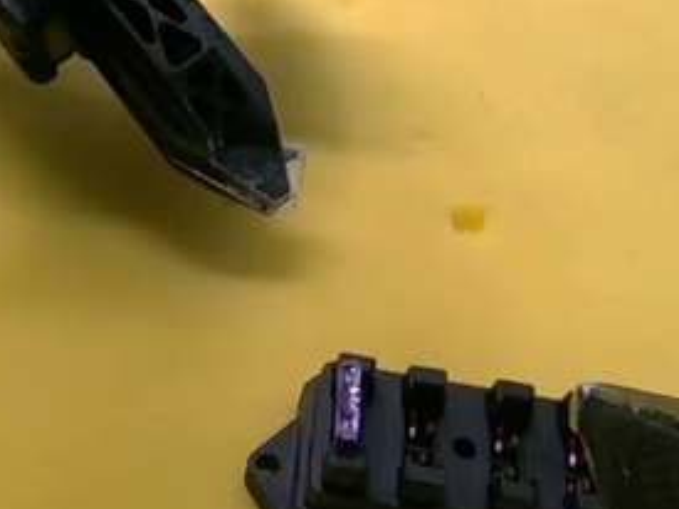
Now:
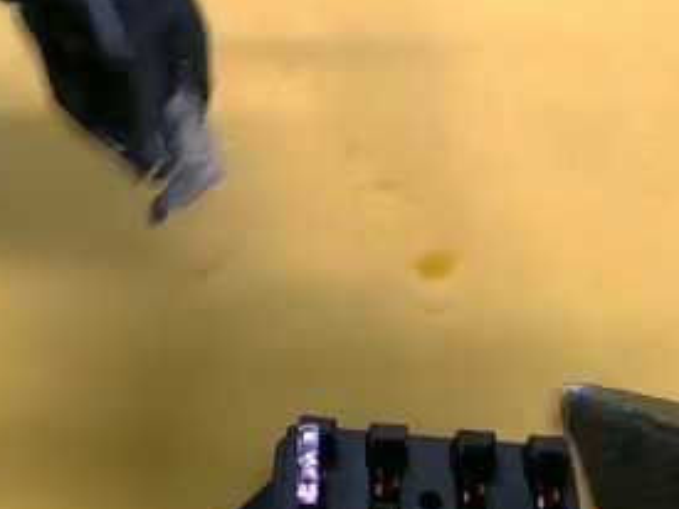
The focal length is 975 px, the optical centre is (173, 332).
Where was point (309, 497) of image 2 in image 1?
[350, 433]
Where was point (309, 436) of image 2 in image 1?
[352, 373]
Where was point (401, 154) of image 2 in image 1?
[439, 106]
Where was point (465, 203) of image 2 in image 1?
[501, 161]
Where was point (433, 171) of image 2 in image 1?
[471, 126]
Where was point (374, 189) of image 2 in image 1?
[411, 138]
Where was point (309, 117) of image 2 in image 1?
[349, 60]
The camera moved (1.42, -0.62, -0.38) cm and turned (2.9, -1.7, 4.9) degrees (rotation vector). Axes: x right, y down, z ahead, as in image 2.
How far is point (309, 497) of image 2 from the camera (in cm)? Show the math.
Same point in image 1: (350, 433)
Lens distortion: small
Corrected for the turn = (350, 433) rotated by (-2.9, 1.7, -4.9) degrees = (391, 467)
Parallax in x = 391 − 309 = 82 px
Pixels from centre = 391 − 173 = 218 px
Depth = (focal length × move right − pixels from centre × move ahead) / parallax = (975 × 1.42 − 218 × (-0.38)) / 82 = (1384.5 − (-82.84)) / 82 = 1467.34 / 82 = 17.9 cm
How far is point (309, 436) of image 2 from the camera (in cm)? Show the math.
Same point in image 1: (352, 373)
Lens distortion: small
Corrected for the turn = (352, 373) rotated by (-2.9, 1.7, -4.9) degrees = (388, 406)
Parallax in x = 388 − 309 = 79 px
Pixels from centre = 388 − 173 = 215 px
Depth = (focal length × move right − pixels from centre × move ahead) / parallax = (975 × 1.42 − 215 × (-0.38)) / 79 = (1384.5 − (-81.7)) / 79 = 1466.2 / 79 = 18.6 cm
